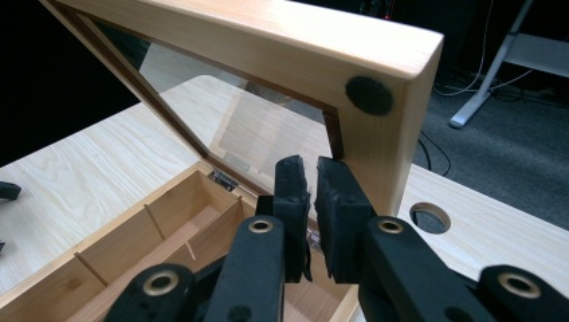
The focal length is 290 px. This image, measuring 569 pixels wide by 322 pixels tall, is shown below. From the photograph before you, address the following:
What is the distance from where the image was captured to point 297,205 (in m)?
0.08

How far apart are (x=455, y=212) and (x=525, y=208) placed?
39.10 inches

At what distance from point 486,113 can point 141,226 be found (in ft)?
5.76

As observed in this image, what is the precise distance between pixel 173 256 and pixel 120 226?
0.228ft

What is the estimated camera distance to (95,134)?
20.05 inches

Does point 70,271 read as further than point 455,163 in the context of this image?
No

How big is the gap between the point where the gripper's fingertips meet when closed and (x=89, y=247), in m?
0.25

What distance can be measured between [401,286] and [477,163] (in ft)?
4.79

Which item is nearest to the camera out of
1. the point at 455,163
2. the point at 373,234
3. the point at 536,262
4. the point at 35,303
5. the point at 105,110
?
the point at 373,234

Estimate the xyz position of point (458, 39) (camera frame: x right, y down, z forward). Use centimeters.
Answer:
(93.4, -65.0, 155.2)

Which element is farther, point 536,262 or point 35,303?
point 536,262

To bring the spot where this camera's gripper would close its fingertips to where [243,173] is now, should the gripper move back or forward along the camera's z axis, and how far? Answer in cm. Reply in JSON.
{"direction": "forward", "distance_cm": 19.0}

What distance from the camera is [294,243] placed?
0.260ft

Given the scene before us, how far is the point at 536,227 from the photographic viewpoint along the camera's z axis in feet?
1.16

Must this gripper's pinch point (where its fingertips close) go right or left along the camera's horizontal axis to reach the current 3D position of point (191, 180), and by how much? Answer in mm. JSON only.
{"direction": "left", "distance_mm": 114}

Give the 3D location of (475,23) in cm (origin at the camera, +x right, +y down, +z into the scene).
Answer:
(107.8, -77.2, 162.7)

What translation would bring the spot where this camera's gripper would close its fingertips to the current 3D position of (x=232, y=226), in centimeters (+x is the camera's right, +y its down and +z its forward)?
(-6.3, 6.3, 19.8)

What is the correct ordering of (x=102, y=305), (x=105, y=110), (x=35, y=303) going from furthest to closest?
(x=105, y=110), (x=102, y=305), (x=35, y=303)

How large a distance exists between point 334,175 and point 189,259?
0.23m

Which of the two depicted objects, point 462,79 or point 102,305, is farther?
point 462,79

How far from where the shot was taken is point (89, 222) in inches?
14.74

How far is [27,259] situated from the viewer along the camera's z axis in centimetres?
34.0

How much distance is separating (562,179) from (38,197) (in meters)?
1.67

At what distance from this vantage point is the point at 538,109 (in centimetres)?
154.4

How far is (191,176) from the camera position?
329mm

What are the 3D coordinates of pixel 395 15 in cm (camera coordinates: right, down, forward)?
(66.9, -87.5, 174.4)

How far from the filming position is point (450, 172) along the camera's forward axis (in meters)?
1.23
